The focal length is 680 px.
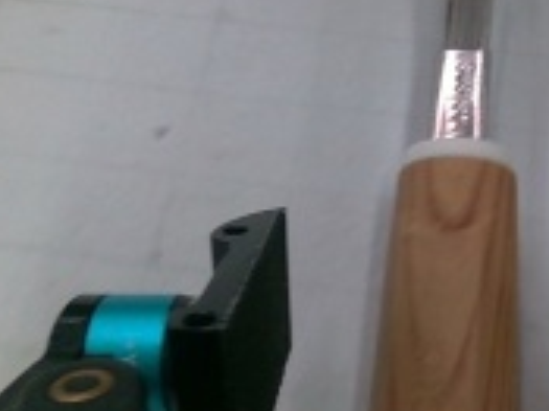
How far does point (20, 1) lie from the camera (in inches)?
6.49

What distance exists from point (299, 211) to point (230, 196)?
14 mm

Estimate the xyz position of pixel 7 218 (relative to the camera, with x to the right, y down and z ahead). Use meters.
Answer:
(-0.051, 0.003, 0.142)

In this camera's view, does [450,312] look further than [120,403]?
Yes

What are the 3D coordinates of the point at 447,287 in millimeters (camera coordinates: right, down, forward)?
(27, 13, 102)

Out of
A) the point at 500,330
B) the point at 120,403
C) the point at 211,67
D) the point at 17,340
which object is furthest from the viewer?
the point at 211,67

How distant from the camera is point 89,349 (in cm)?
7.6

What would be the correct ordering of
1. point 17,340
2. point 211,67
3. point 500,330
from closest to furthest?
1. point 500,330
2. point 17,340
3. point 211,67

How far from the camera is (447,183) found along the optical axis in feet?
0.356

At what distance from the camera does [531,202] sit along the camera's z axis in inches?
5.09

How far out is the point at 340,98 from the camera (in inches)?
5.68

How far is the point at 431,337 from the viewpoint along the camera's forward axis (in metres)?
0.100

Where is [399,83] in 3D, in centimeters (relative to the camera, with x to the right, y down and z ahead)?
(2.7, -2.6, 14.4)

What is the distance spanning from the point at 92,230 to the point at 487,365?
0.080 meters

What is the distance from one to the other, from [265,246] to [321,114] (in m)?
0.059

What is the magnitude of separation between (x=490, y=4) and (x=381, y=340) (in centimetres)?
8.5

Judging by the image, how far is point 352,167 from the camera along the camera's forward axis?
137mm

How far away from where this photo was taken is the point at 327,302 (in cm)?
12.6

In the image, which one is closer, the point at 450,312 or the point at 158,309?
the point at 158,309

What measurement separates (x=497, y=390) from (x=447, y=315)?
0.013m

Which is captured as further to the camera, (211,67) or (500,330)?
(211,67)

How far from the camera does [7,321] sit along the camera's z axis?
0.435 feet

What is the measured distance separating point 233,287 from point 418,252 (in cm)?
3.8
